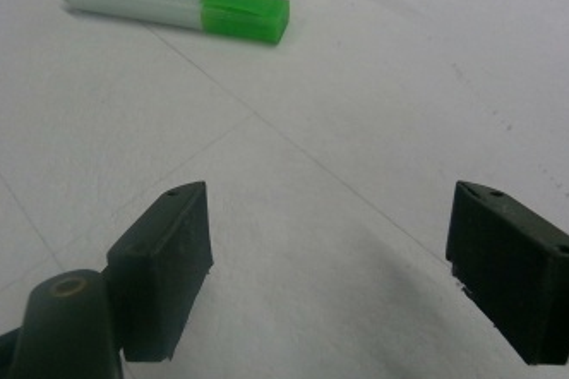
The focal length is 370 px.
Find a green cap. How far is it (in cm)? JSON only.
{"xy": [242, 12], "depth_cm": 17.8}
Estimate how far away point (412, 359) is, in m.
0.11
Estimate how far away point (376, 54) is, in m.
0.18
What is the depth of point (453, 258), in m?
0.10
